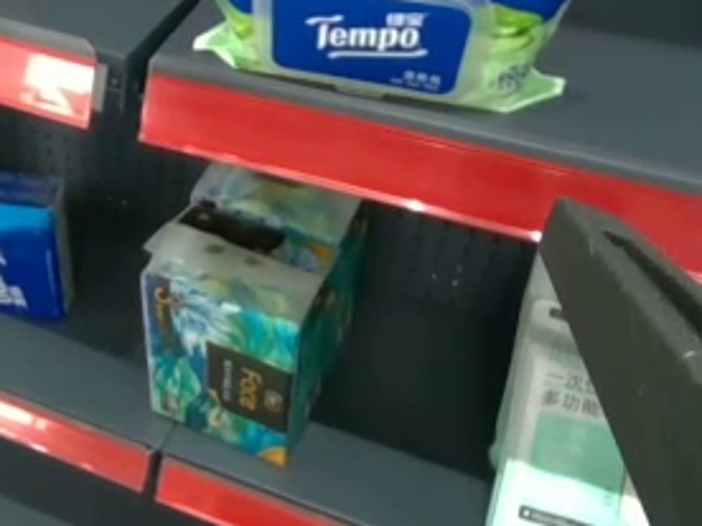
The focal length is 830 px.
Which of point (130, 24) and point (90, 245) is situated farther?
point (90, 245)

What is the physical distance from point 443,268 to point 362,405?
16.8cm

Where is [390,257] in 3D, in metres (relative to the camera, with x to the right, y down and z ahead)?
(0.034, -0.005, 0.847)

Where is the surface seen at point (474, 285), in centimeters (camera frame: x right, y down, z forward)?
(11.1, 2.2, 84.2)

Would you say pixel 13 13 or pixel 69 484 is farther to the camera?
pixel 69 484

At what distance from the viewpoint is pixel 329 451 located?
708mm

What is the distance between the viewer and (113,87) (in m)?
0.429

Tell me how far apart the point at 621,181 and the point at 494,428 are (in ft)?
1.262

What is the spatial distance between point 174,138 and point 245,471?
332mm

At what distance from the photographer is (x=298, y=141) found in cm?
42.7

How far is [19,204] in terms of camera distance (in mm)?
661

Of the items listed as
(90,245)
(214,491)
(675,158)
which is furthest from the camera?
(90,245)

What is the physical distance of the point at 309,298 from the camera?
58.8 cm

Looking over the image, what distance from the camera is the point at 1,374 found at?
682mm

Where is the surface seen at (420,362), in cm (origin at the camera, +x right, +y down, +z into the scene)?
(5.9, 9.1, 80.0)

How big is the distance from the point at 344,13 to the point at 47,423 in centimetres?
44.4

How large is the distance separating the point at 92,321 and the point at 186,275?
21.4 centimetres

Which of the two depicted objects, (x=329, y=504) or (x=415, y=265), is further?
(x=415, y=265)

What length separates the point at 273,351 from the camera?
594 millimetres

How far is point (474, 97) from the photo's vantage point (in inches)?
16.86

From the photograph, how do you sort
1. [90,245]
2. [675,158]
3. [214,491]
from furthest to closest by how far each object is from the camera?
[90,245] → [214,491] → [675,158]

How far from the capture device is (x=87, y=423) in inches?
26.17

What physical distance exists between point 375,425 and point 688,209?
0.385 meters
